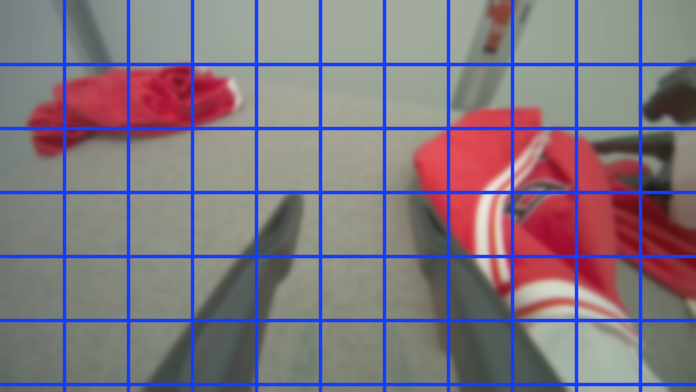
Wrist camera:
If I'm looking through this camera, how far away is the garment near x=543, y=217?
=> That's 18.4 centimetres.
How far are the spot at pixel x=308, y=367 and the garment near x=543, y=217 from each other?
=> Roughly 18.2 centimetres in a straight line.
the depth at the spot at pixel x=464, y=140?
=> 24.0 centimetres from the camera.
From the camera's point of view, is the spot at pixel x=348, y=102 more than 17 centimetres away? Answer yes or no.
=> yes
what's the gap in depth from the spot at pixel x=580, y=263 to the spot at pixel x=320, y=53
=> 49.5 centimetres, approximately.
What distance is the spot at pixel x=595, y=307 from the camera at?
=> Somewhere near 12.9 centimetres.
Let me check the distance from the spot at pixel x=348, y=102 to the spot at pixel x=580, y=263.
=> Around 32.1 centimetres, point to point.
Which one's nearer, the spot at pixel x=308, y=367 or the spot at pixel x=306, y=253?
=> The spot at pixel x=308, y=367 is closest.
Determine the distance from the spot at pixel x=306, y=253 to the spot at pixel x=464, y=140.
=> Somewhere around 17.0 centimetres.
